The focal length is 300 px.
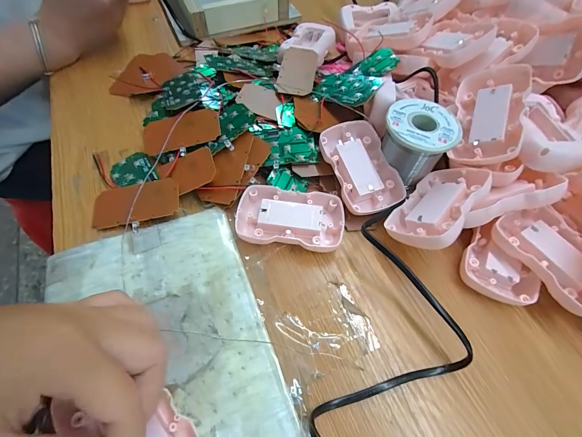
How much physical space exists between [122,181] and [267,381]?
0.216 m

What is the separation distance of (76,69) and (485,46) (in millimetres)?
466

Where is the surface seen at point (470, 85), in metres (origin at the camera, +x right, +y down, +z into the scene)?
(0.167, -0.123, 0.281)

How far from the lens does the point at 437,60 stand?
316 millimetres

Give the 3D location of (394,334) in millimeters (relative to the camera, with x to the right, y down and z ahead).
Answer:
(77, 85, 224)

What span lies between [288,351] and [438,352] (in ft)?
0.350

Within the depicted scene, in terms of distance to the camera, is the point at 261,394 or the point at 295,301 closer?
the point at 261,394

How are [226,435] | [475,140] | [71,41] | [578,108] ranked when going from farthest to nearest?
[71,41] → [578,108] → [475,140] → [226,435]

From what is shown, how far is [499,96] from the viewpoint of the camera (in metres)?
0.259

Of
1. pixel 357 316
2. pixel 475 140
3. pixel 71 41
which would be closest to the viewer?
pixel 357 316

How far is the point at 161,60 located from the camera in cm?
39.0

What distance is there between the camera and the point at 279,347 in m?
0.213

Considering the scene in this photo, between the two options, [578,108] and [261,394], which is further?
[578,108]

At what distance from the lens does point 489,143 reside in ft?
0.836

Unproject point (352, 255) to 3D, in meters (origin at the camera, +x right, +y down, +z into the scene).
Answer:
(0.052, 0.031, 0.257)

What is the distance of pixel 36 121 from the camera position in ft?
1.554

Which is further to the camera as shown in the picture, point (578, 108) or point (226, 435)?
point (578, 108)

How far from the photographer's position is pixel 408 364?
211mm

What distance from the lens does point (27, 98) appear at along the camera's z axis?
1.578 feet

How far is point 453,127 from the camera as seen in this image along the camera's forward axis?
0.255m

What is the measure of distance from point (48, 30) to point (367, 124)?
1.244 ft

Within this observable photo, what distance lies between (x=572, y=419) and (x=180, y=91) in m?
0.420

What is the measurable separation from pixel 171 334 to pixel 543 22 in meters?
0.421
